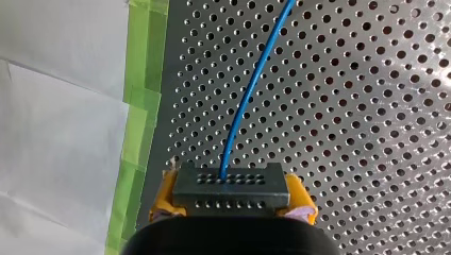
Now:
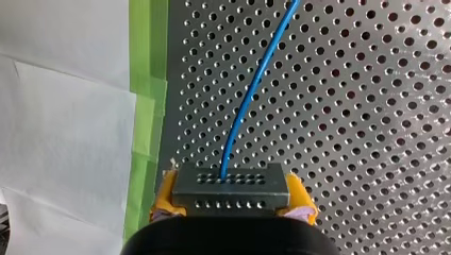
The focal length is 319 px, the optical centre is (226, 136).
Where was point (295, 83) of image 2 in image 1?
[285, 105]
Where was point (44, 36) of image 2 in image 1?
[39, 41]
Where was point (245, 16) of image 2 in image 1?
[241, 38]
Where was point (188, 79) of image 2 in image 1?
[182, 93]
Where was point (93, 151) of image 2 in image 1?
[80, 157]
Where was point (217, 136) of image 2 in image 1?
[207, 150]
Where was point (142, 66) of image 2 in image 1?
[136, 77]
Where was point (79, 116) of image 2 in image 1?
[69, 122]
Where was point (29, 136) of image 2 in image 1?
[15, 138]
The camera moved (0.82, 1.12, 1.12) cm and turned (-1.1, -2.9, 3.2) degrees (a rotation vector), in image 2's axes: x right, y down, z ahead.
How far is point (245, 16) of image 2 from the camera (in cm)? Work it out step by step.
In image 1: (241, 38)
Lens distortion: small
Without the rotation = (241, 38) rotated by (1.1, 2.9, -3.2) degrees = (252, 30)
Shift in y = 30 − 16 = 14 px
Pixels from centre = 30 − 136 = -106 px
Depth = (focal length × move down − pixels from centre × move ahead) / shift = (319 × 1.12 − (-106) × 1.12) / 14 = (357.28 − (-118.72)) / 14 = 476 / 14 = 34.0 cm
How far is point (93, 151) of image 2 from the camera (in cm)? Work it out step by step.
In image 1: (80, 157)
Lens distortion: small
Without the rotation = (80, 157) rotated by (1.1, 2.9, -3.2) degrees = (100, 158)
Shift in x = 100 − 93 = 7 px, too small to triangulate
Depth ≈ 47.3 cm
